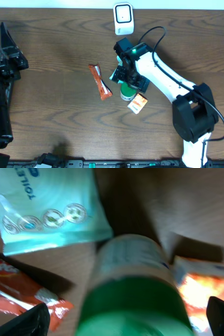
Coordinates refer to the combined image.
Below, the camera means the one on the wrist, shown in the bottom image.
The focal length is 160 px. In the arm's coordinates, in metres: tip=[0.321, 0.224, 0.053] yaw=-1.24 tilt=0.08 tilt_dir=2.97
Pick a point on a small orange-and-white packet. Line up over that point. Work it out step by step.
Small orange-and-white packet: pixel (209, 286)
Where the gripper would land: (127, 258)
Offset right in the image: about 0.068 m
Offset up in the image: about -0.008 m
Image right, in the arm's axes = (cos(yaw), sin(yaw)) = (cos(-1.24), sin(-1.24)) = (0.325, -0.946)
Image up, in the arm's axes = (-sin(yaw), cos(yaw)) = (0.946, 0.325)
Move = offset right * image right + offset up * image up = 0.068 * (0.325, -0.946) + (-0.008) * (0.946, 0.325) = (0.015, -0.067) m
Target = tip + move = (0.321, 0.224) + (0.015, -0.067) = (0.336, 0.157) m
Length of the move = sqrt(0.015^2 + (-0.067)^2) = 0.069 m
Lined up before moving (within 0.02 m)? 0.069 >= 0.02, so no
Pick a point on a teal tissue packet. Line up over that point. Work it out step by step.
Teal tissue packet: pixel (47, 210)
Where the gripper would land: (127, 258)
Offset right in the image: about -0.053 m
Offset up in the image: about 0.053 m
Image right, in the arm's axes = (cos(yaw), sin(yaw)) = (cos(-1.24), sin(-1.24)) = (0.325, -0.946)
Image up, in the arm's axes = (-sin(yaw), cos(yaw)) = (0.946, 0.325)
Move = offset right * image right + offset up * image up = -0.053 * (0.325, -0.946) + 0.053 * (0.946, 0.325) = (0.033, 0.067) m
Target = tip + move = (0.321, 0.224) + (0.033, 0.067) = (0.354, 0.291) m
Length of the move = sqrt(0.033^2 + 0.067^2) = 0.075 m
Lined up before moving (within 0.02 m)? 0.075 >= 0.02, so no
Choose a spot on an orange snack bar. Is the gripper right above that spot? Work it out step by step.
Orange snack bar: pixel (2, 286)
Where the gripper would land: (127, 258)
Offset right in the image: about -0.111 m
Offset up in the image: about -0.017 m
Image right, in the arm's axes = (cos(yaw), sin(yaw)) = (cos(-1.24), sin(-1.24)) = (0.325, -0.946)
Image up, in the arm's axes = (-sin(yaw), cos(yaw)) = (0.946, 0.325)
Move = offset right * image right + offset up * image up = -0.111 * (0.325, -0.946) + (-0.017) * (0.946, 0.325) = (-0.052, 0.099) m
Target = tip + move = (0.321, 0.224) + (-0.052, 0.099) = (0.269, 0.323) m
Length of the move = sqrt((-0.052)^2 + 0.099^2) = 0.112 m
Lined up (within 0.02 m)? 0.112 >= 0.02, so no
